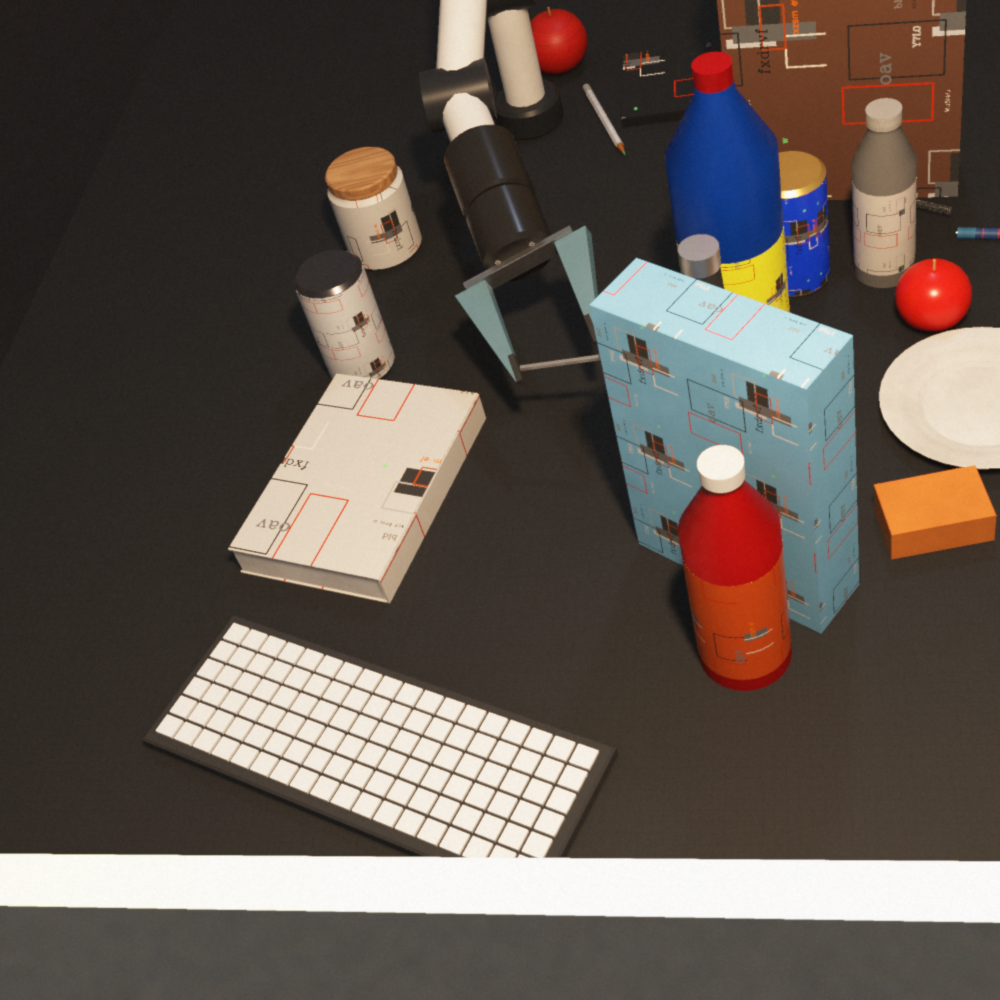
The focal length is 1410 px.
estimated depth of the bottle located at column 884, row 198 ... 1.23 m
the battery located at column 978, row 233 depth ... 1.31 m
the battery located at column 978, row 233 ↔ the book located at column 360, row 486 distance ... 0.62 m
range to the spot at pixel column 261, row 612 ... 1.20 m
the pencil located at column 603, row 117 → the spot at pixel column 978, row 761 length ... 0.87 m
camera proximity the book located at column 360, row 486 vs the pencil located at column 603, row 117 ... the book
